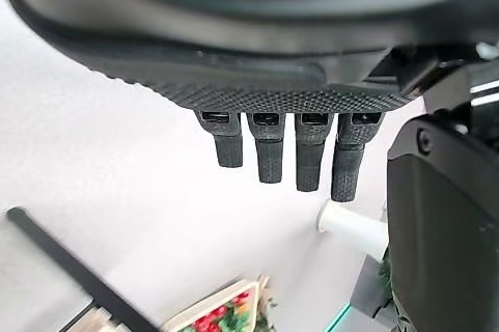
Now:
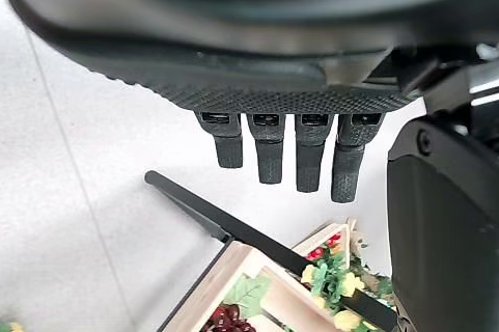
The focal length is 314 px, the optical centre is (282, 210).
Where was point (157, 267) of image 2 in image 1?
[5, 322]
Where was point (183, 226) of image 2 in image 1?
[52, 275]
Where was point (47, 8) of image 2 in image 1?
on the gripper
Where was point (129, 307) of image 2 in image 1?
out of view
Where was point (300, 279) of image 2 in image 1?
out of view
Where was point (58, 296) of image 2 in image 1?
out of view
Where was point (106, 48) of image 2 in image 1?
on the gripper
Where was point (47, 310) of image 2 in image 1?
out of view
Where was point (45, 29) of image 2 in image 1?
on the gripper
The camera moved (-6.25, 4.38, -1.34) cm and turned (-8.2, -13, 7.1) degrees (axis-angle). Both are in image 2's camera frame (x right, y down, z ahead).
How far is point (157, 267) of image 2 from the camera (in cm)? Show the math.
Same point in image 1: (5, 322)
Lens distortion: small
With the camera's turn undone = (5, 322) rotated by (8.2, 13, -7.1) degrees = (130, 285)
Shift in x = 130 - 157 = -27 px
Pixels from centre = 130 - 282 = -152 px
Depth = (focal length · move right - pixels from centre · move ahead) / shift = (314 · (-6.25) - (-152) · (-1.34)) / (-27) = (-1962.5 - 203.68) / (-27) = -2166.18 / (-27) = 80.2 cm
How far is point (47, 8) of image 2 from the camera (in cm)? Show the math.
Same point in image 1: it moves with the camera, so can't triangulate
Estimated depth ≈ 4.8 cm
